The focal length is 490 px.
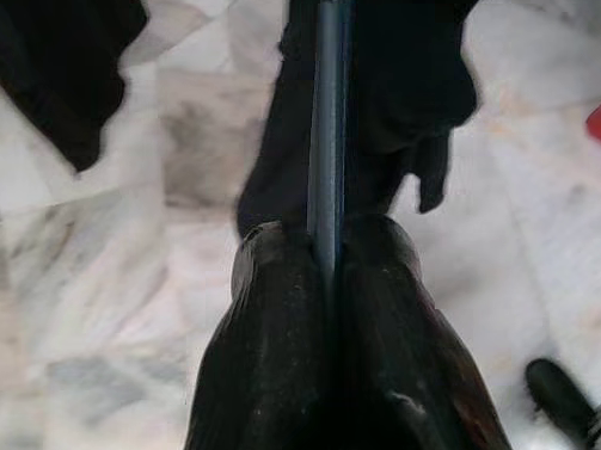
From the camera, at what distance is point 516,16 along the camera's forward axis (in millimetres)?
995

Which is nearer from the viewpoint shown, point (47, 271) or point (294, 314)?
point (294, 314)

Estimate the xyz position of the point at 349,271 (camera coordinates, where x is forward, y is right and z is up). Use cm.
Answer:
(7.3, 0.7, -0.7)

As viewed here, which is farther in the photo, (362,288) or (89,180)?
(89,180)

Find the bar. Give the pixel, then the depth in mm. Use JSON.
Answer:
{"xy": [326, 141], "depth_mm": 88}

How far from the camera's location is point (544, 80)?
939mm

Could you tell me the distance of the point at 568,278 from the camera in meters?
0.794

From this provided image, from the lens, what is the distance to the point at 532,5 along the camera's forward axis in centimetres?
100.0

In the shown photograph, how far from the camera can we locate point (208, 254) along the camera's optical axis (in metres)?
0.865

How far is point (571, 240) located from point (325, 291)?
874 millimetres

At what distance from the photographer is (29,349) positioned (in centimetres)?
84.2

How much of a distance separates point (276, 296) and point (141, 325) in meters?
0.831

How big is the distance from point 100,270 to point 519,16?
3.184 ft

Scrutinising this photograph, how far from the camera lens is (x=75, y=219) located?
91.4 centimetres

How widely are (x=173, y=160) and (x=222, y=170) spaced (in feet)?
0.336

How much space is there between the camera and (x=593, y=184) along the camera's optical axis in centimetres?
86.2

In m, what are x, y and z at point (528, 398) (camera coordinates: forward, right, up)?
(0.729, 0.338, -0.256)
